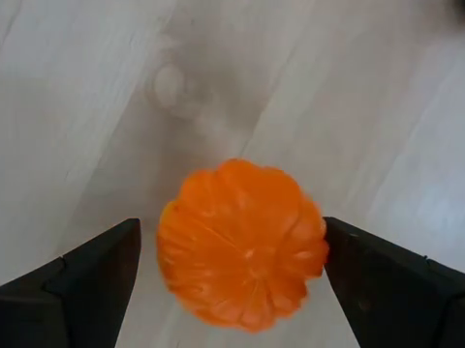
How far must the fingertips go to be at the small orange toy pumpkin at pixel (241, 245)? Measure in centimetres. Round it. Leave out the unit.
2
